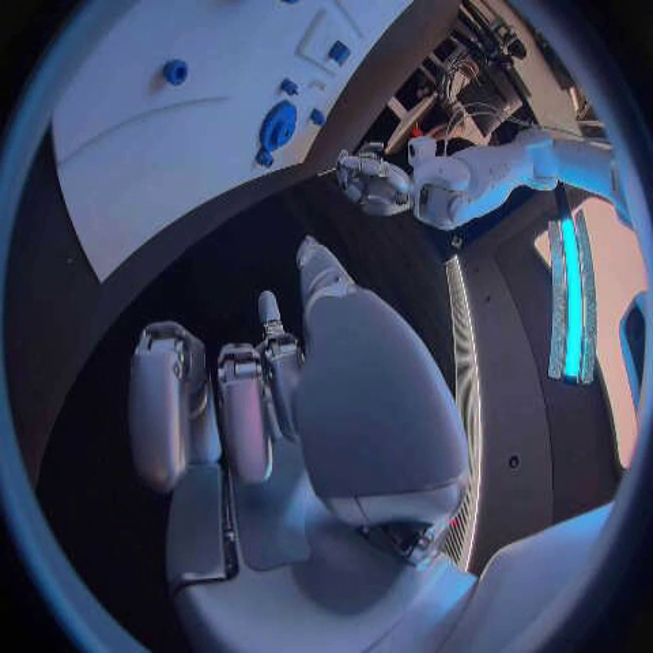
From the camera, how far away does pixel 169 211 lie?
141 mm

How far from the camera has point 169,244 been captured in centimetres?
17.9

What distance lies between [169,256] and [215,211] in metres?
0.088

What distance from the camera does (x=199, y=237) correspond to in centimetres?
23.1

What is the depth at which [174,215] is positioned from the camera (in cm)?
15.3

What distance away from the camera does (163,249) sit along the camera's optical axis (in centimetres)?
17.4

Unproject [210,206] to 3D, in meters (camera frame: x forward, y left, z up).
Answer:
(0.211, 0.158, 0.136)

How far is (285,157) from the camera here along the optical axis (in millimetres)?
273

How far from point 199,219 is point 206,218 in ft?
0.048

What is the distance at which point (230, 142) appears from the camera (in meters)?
0.151

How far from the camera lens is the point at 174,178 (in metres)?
0.121

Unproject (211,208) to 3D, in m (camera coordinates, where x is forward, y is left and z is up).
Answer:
(0.218, 0.159, 0.137)
